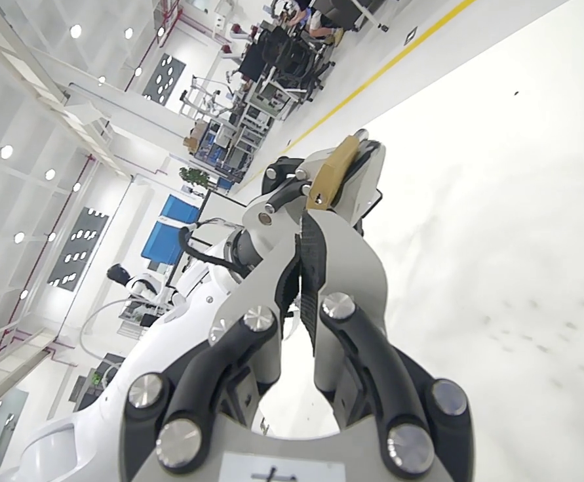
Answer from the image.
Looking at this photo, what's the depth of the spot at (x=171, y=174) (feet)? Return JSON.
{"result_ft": 21.9}
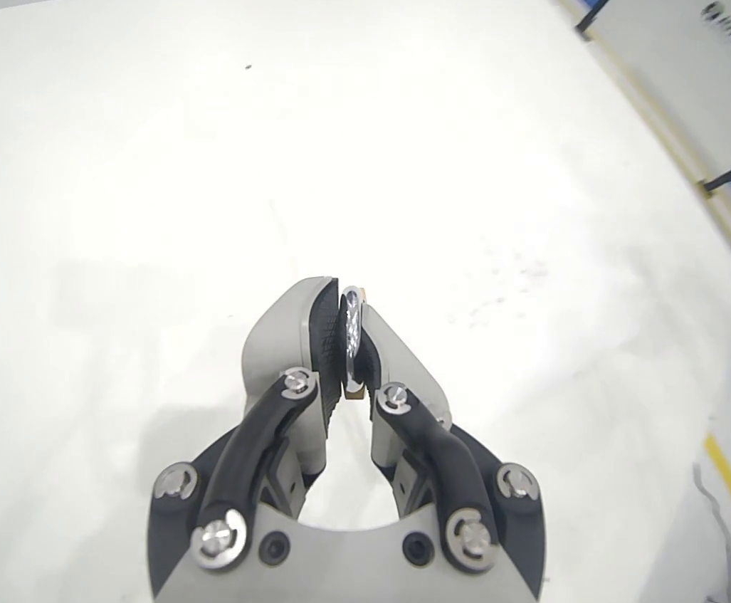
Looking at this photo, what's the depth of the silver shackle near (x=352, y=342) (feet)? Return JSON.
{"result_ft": 0.4}
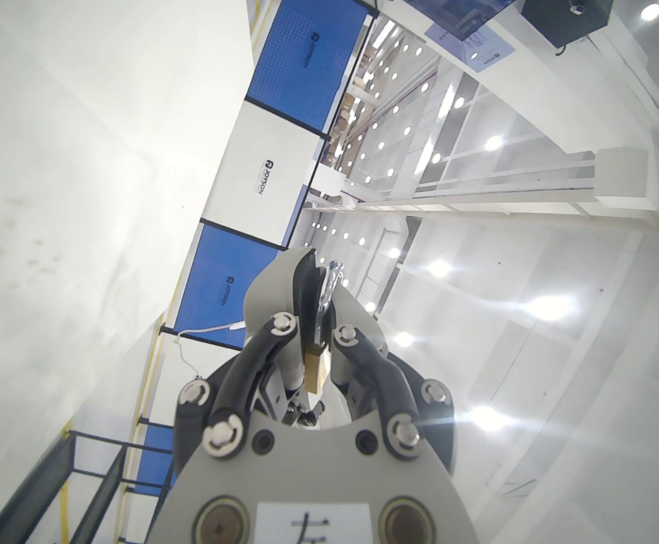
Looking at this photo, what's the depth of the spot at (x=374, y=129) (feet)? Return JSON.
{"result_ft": 39.0}
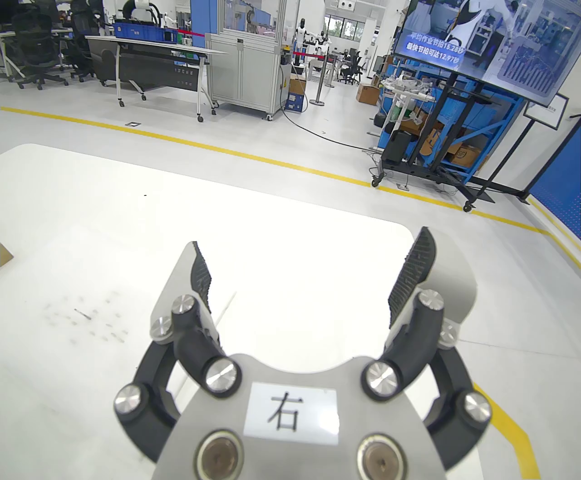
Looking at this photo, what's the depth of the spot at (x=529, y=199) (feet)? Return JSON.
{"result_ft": 8.2}
